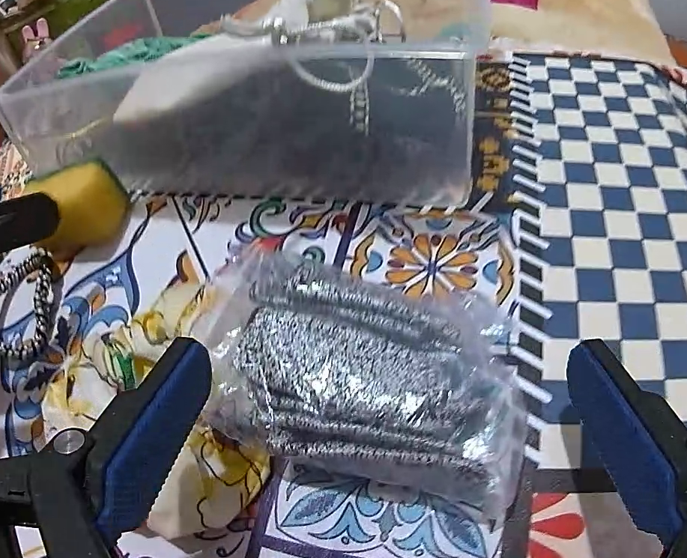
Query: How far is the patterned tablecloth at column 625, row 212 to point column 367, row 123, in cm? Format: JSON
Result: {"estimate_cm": 11.1}
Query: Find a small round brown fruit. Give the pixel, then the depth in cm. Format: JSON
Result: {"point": null, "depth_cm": null}
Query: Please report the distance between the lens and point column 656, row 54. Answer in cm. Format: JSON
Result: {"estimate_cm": 49.8}
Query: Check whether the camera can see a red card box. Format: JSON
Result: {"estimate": false}
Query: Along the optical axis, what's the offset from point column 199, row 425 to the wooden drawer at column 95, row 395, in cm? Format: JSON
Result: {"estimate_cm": null}
